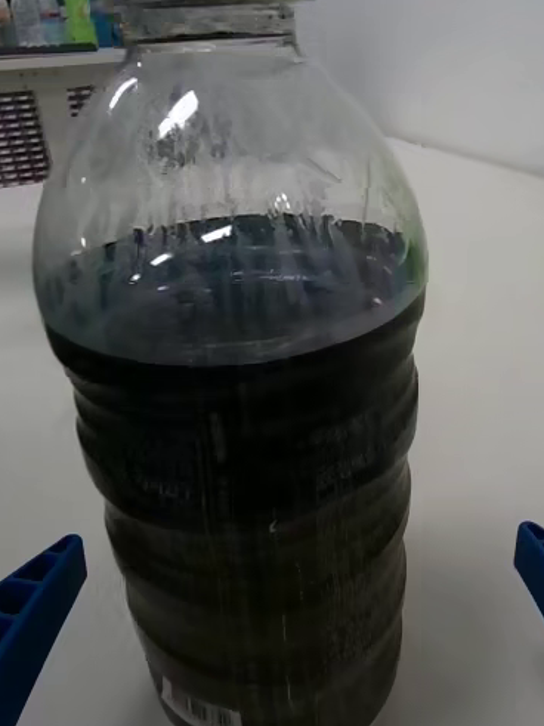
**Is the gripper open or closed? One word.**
Open

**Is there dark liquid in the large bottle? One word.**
Yes

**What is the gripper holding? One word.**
Nothing

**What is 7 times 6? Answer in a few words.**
Forty-two

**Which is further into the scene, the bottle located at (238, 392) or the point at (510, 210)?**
point at (510, 210)

